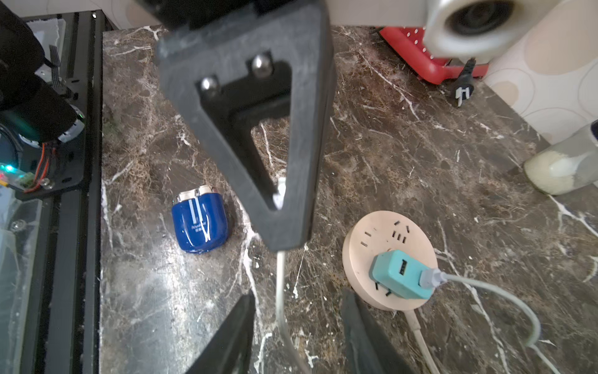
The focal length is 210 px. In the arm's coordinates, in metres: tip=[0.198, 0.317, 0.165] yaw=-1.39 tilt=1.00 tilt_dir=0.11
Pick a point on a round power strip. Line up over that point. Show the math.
Round power strip: pixel (385, 231)
Going straight down, the gripper lands at: (283, 311)
Gap right in the image ≈ 0.115 m
Gap up in the image ≈ 0.078 m
Image right, in the arm's axes = (cos(yaw), sin(yaw)) = (cos(-1.39), sin(-1.39)) = (0.180, -0.984)
Image up, in the arm's axes = (-sin(yaw), cos(yaw)) = (0.984, 0.180)
Move = gap right · image right + gap up · image up = 0.115 · (0.180, -0.984) + 0.078 · (0.984, 0.180) = (0.097, -0.099) m
Goal = tip + move = (0.198, 0.317) + (0.097, -0.099) = (0.295, 0.218) m
Distance to move = √(0.097² + (-0.099)²) = 0.139 m
Lined up before the move (within 0.02 m)? 0.139 ≥ 0.02, so no
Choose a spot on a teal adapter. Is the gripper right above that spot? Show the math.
Teal adapter: pixel (395, 270)
Going straight down, the gripper lands at: (283, 311)
Gap right in the image ≈ 0.093 m
Gap up in the image ≈ 0.029 m
Image right, in the arm's axes = (cos(yaw), sin(yaw)) = (cos(-1.39), sin(-1.39)) = (0.180, -0.984)
Image up, in the arm's axes = (-sin(yaw), cos(yaw)) = (0.984, 0.180)
Move = gap right · image right + gap up · image up = 0.093 · (0.180, -0.984) + 0.029 · (0.984, 0.180) = (0.045, -0.086) m
Goal = tip + move = (0.198, 0.317) + (0.045, -0.086) = (0.243, 0.231) m
Distance to move = √(0.045² + (-0.086)²) = 0.097 m
Lined up (within 0.02 m)? 0.097 ≥ 0.02, so no
